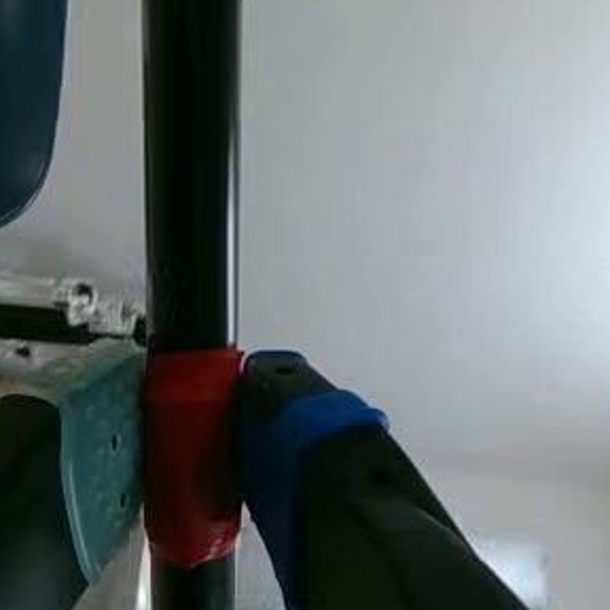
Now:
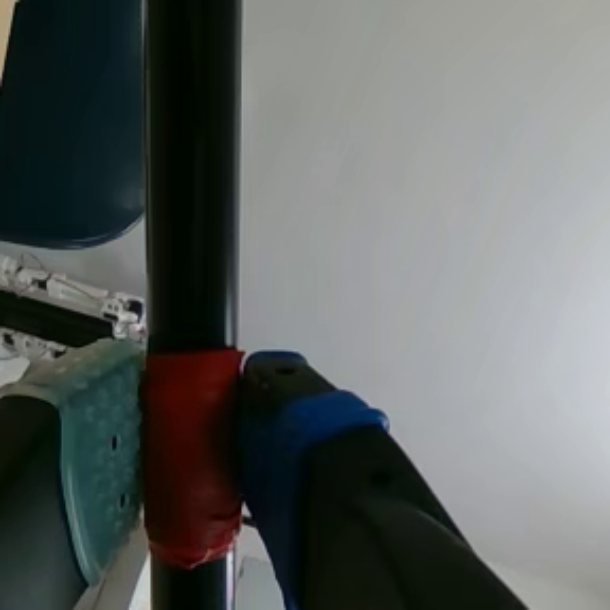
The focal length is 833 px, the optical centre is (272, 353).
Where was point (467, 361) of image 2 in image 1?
[419, 281]
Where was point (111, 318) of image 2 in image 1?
[62, 306]
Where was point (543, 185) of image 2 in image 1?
[457, 93]
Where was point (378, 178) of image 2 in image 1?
[294, 116]
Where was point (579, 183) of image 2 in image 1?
[491, 84]
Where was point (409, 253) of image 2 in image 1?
[341, 184]
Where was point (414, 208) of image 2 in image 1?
[336, 139]
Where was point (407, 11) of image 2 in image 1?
out of view
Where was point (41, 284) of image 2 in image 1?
out of view
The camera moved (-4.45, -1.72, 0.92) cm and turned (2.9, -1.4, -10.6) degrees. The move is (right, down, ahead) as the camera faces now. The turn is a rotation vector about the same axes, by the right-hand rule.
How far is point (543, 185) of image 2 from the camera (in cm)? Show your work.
Same point in image 1: (457, 93)
Lens distortion: small
Corrected for the turn = (457, 93) rotated by (-2.9, 1.4, 10.6) degrees = (516, 177)
Disparity in x = 516 - 543 = -27 px
Pixels from centre = 516 - 272 = 244 px
Depth = (focal length · move right - pixels from centre · move ahead) / disparity = (833 · (-4.45) - 244 · 0.92) / (-27) = (-3706.85 - 224.48) / (-27) = -3931.33 / (-27) = 145.6 cm
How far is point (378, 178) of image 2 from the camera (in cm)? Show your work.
Same point in image 1: (294, 116)
Lens distortion: small
Corrected for the turn = (294, 116) rotated by (-2.9, 1.4, 10.6) degrees = (353, 170)
Disparity in x = 353 - 378 = -25 px
Pixels from centre = 353 - 272 = 81 px
Depth = (focal length · move right - pixels from centre · move ahead) / disparity = (833 · (-4.45) - 81 · 0.92) / (-25) = (-3706.85 - 74.52) / (-25) = -3781.37 / (-25) = 151.3 cm
